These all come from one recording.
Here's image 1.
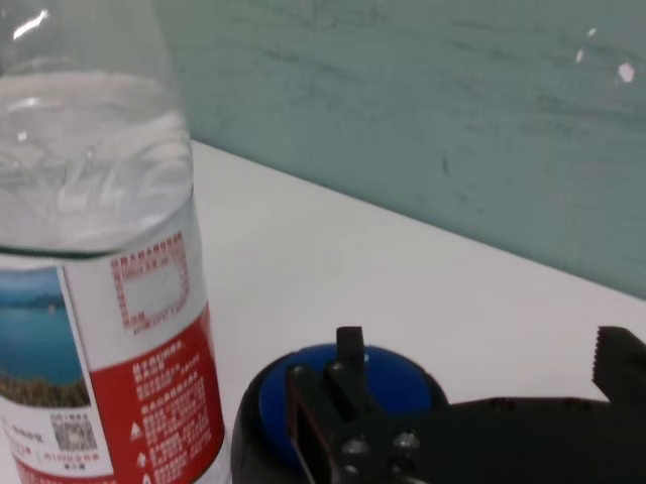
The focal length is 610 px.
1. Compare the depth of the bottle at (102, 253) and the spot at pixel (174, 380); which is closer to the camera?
The bottle at (102, 253).
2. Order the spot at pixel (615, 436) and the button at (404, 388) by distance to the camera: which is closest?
The spot at pixel (615, 436).
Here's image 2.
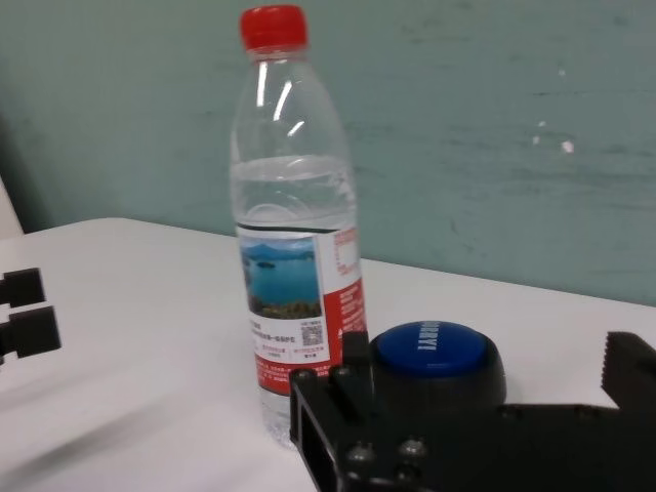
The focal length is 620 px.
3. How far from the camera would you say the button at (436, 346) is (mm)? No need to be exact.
Approx. 364 mm.
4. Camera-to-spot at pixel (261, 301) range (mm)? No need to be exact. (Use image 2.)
Approx. 310 mm.
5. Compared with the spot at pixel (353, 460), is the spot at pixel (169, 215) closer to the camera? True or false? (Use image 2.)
False.
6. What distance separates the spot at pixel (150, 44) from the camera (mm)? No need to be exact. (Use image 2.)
Approx. 817 mm.
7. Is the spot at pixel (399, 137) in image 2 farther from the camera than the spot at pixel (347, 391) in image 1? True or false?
True.
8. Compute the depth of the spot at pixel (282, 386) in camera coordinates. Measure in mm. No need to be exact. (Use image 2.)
Approx. 318 mm.
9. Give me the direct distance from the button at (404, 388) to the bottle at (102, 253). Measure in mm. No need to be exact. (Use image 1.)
Approx. 130 mm.
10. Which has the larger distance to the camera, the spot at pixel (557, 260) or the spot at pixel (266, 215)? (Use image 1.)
The spot at pixel (266, 215).
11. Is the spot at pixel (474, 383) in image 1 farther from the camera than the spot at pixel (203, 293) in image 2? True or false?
False.
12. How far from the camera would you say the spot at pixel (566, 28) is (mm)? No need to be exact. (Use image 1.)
Approx. 336 mm.
